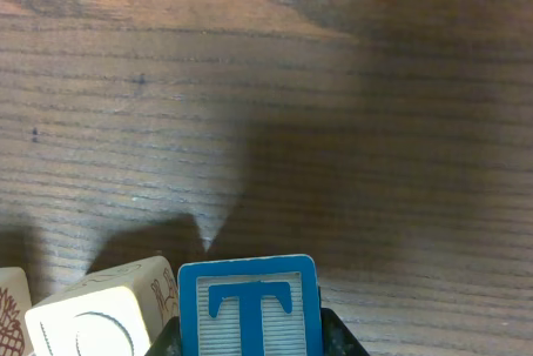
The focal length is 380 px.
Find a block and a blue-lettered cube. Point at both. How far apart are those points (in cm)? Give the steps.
Block: pixel (96, 323), depth ~ 9.3 cm
Blue-lettered cube: pixel (248, 297), depth ~ 8.4 cm
Offset in the image plane ~ 3.8 cm
Depth offset = 9.3 - 8.4 = 0.9 cm
Straight-line distance = sqrt(offset in the image plane**2 + depth offset**2) = sqrt(3.8**2 + 0.9**2) = 3.9 cm
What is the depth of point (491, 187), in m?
0.109
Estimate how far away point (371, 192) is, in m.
0.112
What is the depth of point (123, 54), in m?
0.114
